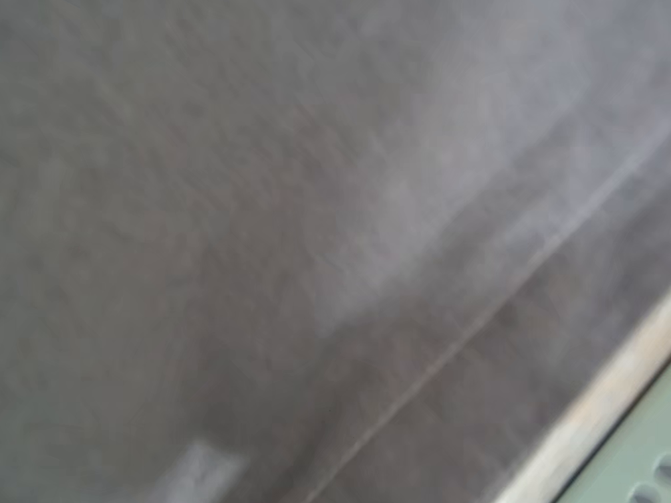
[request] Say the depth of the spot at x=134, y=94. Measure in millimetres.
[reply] About 56 millimetres.
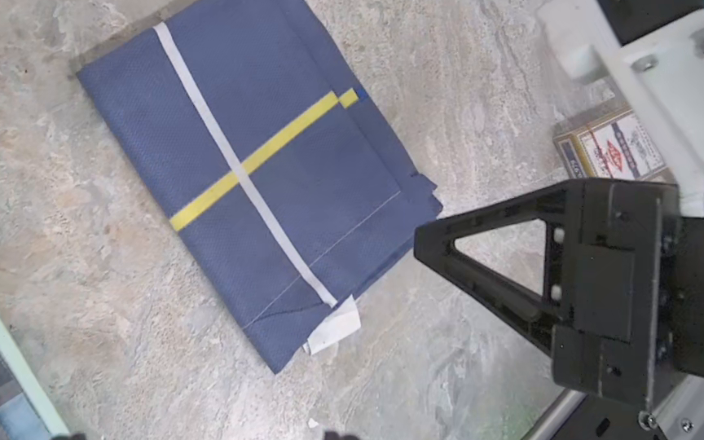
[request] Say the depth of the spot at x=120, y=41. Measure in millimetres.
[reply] About 318 millimetres.
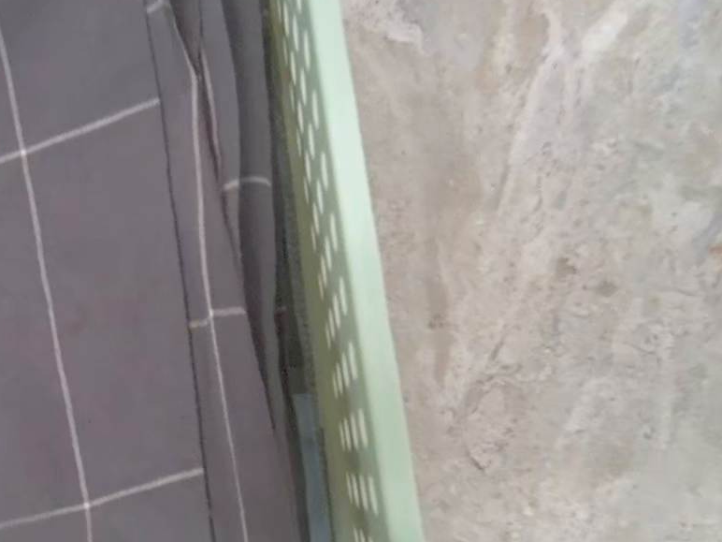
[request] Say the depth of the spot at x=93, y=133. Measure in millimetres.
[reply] About 170 millimetres.
